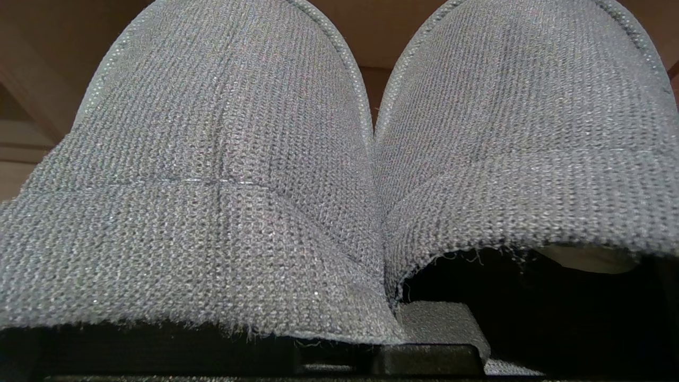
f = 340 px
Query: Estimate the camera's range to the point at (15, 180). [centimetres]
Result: 79.9 centimetres
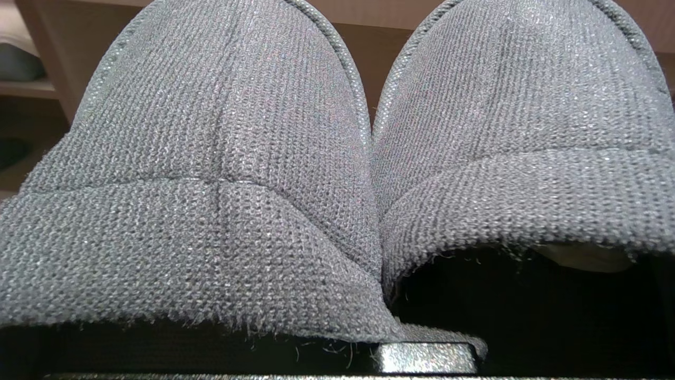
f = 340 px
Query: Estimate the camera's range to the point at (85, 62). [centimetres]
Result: 68.0 centimetres
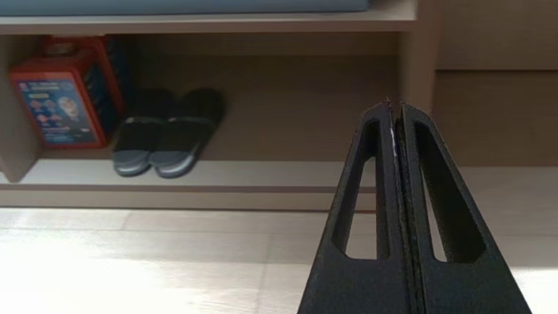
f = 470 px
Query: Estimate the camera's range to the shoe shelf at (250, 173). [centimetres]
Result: 98.4 centimetres
